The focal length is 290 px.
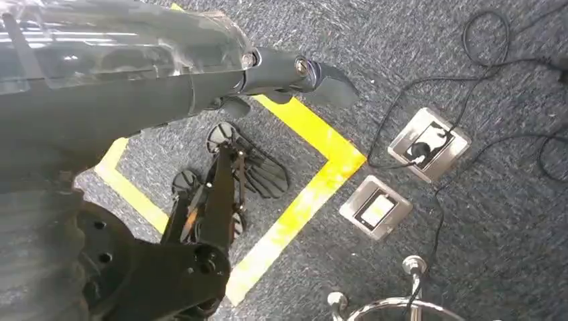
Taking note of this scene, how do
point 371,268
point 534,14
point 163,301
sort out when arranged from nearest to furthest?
point 163,301, point 534,14, point 371,268

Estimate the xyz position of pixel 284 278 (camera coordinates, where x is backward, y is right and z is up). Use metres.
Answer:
(-0.702, 0.003, -0.282)

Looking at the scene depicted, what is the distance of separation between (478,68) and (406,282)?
1.441 ft

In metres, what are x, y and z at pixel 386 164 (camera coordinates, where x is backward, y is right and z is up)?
(-0.577, 0.204, -0.005)

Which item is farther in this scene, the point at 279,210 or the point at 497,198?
the point at 279,210

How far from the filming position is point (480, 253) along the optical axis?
0.550 meters

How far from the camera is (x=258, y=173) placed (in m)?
0.658

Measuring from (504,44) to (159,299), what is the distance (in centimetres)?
62.1

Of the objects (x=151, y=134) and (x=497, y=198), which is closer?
(x=497, y=198)

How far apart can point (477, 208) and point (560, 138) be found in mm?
171

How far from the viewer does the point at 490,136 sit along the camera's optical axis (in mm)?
512

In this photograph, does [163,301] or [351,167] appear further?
[351,167]

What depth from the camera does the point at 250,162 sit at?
657 millimetres

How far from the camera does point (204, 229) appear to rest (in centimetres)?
38.0

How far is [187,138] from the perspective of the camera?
2.372ft

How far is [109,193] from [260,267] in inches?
19.21

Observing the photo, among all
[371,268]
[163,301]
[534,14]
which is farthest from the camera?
[371,268]

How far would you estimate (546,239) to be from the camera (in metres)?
0.514

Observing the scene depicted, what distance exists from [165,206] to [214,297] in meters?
0.533

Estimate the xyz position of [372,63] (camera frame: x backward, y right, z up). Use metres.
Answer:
(-0.550, 0.170, 0.189)

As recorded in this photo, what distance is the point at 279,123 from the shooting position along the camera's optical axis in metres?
0.632

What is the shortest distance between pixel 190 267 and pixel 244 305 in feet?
1.696

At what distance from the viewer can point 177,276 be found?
290mm
